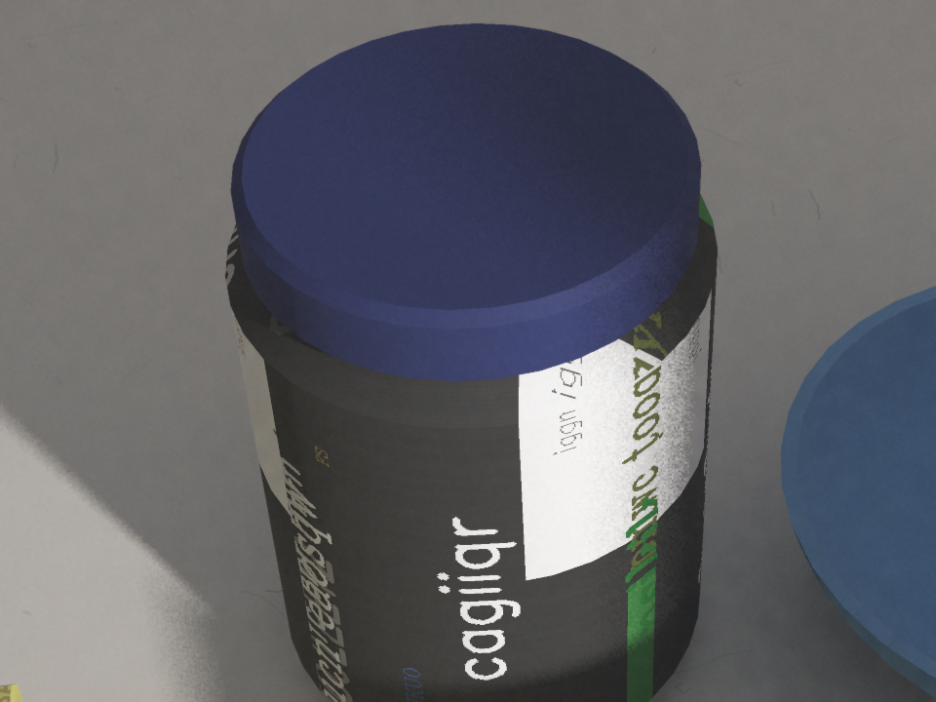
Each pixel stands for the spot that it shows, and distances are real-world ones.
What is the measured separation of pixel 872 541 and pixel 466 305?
136mm

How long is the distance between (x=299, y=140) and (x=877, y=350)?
141 millimetres

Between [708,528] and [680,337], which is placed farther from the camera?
[708,528]

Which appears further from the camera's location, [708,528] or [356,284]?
[708,528]

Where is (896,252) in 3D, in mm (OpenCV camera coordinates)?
(100, -23, 471)

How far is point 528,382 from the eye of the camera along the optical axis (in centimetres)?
30.7

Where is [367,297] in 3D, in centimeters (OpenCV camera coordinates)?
(-1.5, -0.8, 29.9)

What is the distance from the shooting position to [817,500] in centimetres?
38.8

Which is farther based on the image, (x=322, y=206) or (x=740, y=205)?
(x=740, y=205)

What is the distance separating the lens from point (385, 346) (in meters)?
0.302

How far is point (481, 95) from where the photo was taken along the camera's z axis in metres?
0.333

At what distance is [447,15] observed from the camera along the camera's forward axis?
21.51 inches

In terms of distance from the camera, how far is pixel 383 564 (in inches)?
13.19

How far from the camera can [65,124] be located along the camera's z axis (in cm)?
52.1

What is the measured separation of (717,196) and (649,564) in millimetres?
161

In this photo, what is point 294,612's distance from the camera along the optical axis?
0.374 metres

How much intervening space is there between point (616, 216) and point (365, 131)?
4.6cm
